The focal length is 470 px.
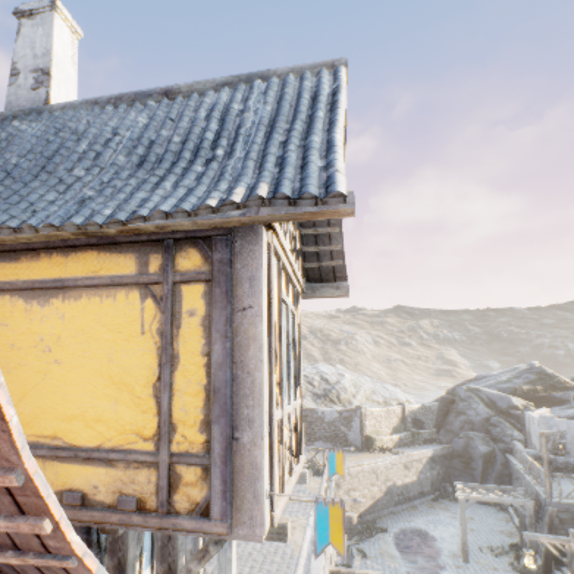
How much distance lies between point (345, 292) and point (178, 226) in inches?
191

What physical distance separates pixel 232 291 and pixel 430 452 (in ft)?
115

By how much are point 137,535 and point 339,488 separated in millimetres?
24377

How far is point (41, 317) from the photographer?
4.86 m

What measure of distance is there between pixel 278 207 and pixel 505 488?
2668 cm

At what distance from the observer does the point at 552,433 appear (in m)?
23.4

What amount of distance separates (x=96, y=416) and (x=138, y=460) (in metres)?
0.65

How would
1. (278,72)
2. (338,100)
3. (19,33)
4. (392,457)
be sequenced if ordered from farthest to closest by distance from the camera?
(392,457)
(19,33)
(278,72)
(338,100)

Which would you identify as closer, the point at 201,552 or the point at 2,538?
the point at 2,538

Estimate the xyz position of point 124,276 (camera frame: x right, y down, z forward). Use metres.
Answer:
(-1.75, -0.11, 4.80)

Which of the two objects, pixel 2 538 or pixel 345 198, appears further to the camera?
pixel 345 198

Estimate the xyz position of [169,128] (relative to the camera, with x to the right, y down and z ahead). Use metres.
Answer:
(-1.66, -2.20, 6.43)

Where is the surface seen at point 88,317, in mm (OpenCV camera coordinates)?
(-2155, 328, 4798)

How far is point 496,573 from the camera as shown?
2232 cm

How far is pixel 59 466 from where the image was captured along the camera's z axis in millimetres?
4539

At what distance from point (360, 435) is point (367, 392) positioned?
13133 mm

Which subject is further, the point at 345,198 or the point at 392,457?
the point at 392,457

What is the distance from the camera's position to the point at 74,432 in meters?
4.59

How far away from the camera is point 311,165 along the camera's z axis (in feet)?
16.1

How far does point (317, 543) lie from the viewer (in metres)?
4.31

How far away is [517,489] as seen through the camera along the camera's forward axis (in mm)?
25774

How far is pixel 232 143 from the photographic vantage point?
19.3ft

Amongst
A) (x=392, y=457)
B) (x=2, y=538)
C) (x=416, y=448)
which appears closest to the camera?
(x=2, y=538)
